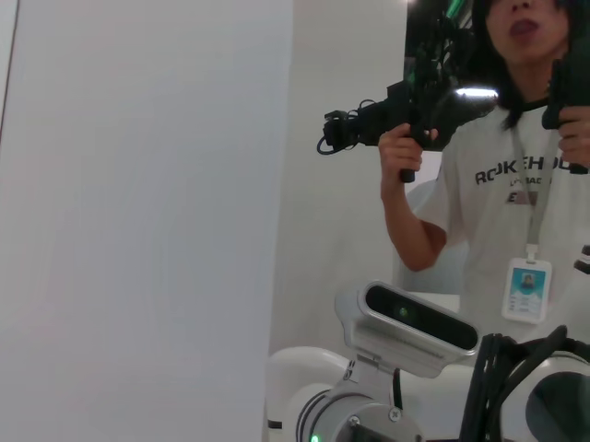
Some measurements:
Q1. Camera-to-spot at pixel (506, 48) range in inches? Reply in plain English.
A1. 38.4 inches.

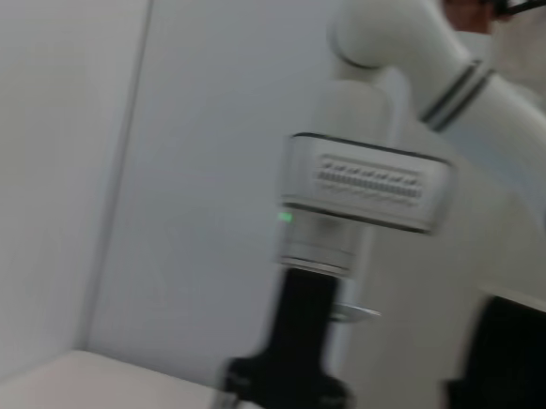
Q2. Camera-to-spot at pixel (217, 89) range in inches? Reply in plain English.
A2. 32.5 inches.

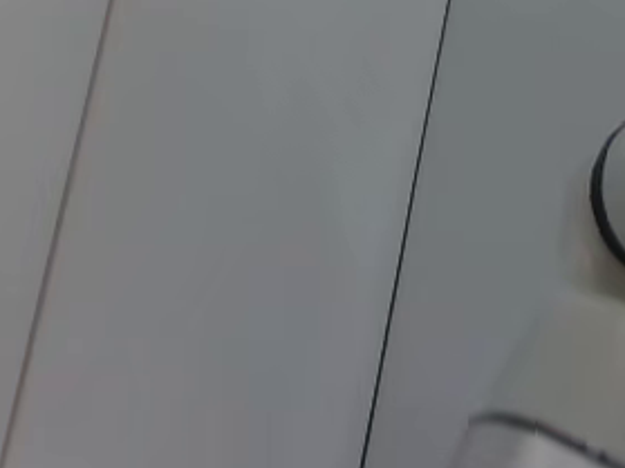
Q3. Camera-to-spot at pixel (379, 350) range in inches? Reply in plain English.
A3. 41.2 inches.

